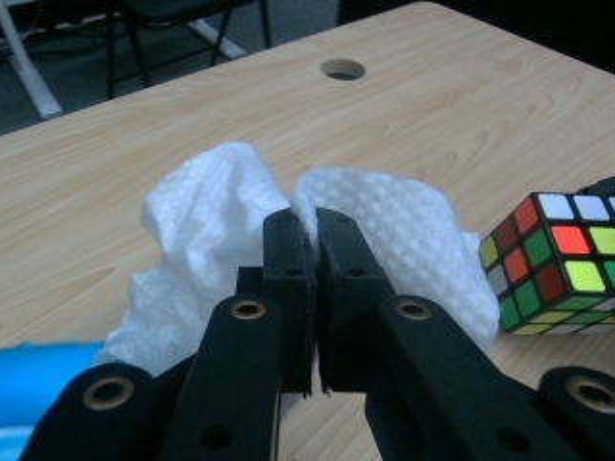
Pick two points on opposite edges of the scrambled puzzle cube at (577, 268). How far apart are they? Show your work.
Physical size ~ 7.2 cm
Edge pixels: (577, 194), (577, 331)
Size in the image = 331 - 194 = 137 px
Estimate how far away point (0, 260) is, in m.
0.28
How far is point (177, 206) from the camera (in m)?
0.14
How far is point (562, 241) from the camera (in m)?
0.19
